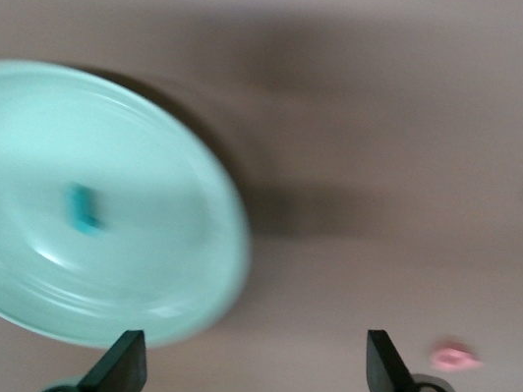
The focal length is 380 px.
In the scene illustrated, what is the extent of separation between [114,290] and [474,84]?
0.265 meters

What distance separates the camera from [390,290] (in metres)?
0.273

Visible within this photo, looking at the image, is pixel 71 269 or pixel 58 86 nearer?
pixel 58 86

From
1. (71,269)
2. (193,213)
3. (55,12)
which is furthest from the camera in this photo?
(71,269)

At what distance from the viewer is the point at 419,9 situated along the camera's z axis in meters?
0.184

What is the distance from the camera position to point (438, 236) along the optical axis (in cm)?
24.9

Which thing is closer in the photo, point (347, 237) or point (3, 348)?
point (347, 237)

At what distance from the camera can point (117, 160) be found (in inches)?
8.86

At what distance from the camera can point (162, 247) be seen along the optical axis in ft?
0.829

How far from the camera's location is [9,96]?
0.682ft

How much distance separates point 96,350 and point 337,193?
23.9cm

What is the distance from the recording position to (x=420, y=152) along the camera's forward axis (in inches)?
8.69

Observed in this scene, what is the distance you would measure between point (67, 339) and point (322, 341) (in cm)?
18.8

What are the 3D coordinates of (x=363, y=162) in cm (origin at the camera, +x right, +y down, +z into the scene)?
(6.1, -2.0, 22.6)

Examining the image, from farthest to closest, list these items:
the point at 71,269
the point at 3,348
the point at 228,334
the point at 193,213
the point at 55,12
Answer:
the point at 3,348 > the point at 228,334 > the point at 71,269 > the point at 193,213 > the point at 55,12

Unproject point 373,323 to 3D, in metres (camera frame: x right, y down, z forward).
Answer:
(0.087, 0.099, 0.290)

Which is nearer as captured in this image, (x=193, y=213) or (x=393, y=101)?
(x=393, y=101)

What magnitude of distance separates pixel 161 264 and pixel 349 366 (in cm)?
17.9

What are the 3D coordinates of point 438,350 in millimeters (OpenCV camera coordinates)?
(144, 126, 302)

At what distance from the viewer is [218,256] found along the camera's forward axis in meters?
0.247

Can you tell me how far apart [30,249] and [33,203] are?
37 mm

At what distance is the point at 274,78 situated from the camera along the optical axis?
0.674 feet

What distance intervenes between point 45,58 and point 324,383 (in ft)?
1.037
